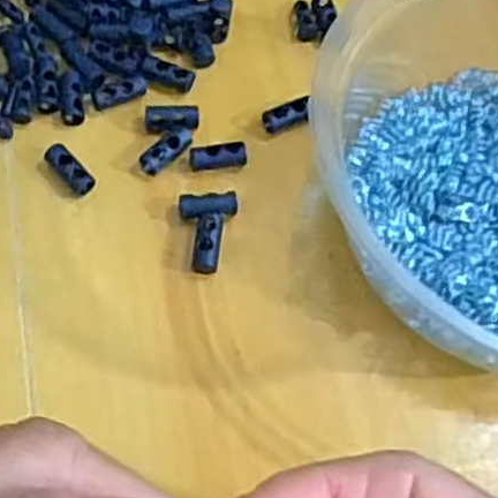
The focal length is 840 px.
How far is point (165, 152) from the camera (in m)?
0.272
